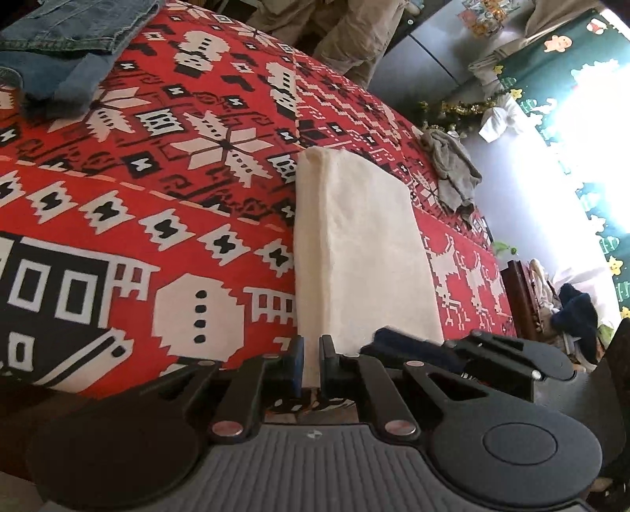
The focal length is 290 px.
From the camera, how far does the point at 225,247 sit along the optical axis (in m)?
0.201

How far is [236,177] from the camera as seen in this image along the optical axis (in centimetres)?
23.0

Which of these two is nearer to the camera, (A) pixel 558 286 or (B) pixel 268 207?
(B) pixel 268 207

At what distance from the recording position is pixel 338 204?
0.222m

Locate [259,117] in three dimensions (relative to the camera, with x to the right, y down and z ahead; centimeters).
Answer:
(-6.0, -16.8, 27.9)

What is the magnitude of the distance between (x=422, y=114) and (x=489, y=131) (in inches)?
15.84

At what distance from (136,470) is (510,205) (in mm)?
1519

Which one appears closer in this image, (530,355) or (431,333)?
(530,355)

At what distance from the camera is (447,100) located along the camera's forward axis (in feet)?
4.705

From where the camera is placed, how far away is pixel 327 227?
0.685 feet

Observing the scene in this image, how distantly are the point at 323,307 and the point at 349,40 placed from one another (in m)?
1.061

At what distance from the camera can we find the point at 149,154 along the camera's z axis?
0.184 m

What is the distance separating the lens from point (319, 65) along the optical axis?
1.473 feet

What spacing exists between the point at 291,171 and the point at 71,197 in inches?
7.91

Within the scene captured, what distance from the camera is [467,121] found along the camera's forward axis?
130.8cm

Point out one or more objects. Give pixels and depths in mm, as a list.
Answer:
- cream-white folded cloth (362, 252): 221 mm
- crumpled grey cloth (453, 173): 532 mm

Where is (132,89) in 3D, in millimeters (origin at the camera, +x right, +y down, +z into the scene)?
(-168, -170, 190)

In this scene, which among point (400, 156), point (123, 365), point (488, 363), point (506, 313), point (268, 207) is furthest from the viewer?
point (506, 313)
